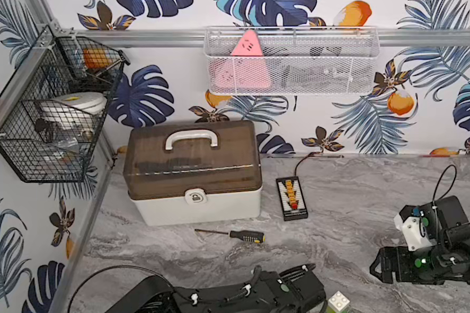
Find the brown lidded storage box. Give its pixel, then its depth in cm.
(175, 173), 90.2 cm
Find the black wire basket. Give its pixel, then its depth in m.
(48, 124), 0.966 m
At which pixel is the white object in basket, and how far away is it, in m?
(80, 108), 0.815 m
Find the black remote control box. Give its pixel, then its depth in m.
(293, 206), 1.092 m
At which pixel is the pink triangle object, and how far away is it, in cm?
(246, 65), 94.9 cm
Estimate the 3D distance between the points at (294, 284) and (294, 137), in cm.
61.0
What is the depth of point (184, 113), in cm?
115.0
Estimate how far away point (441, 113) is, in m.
1.137
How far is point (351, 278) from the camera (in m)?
0.973
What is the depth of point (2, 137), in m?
0.729
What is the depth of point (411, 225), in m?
0.753
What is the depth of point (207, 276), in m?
0.979
